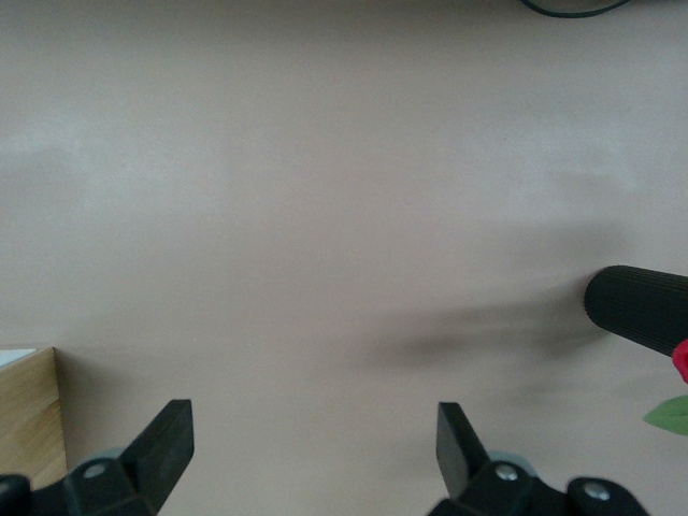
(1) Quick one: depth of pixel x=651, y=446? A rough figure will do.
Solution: 62 centimetres
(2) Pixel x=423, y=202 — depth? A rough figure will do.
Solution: 57 centimetres
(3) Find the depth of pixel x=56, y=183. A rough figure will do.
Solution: 55 centimetres
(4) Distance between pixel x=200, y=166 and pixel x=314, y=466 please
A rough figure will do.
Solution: 45 centimetres
